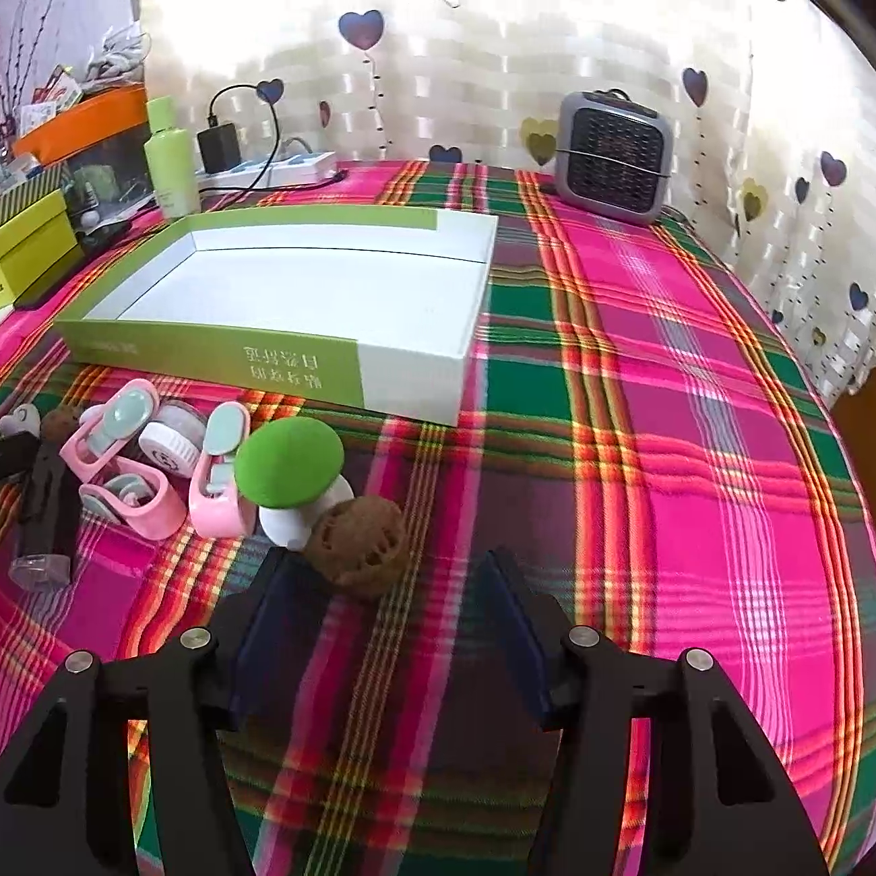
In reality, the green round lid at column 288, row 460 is 0.03 m wide.
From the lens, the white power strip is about 0.39 m away.
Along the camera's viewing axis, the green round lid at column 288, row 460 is 0.12 m out.
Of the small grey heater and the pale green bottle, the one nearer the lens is the small grey heater.
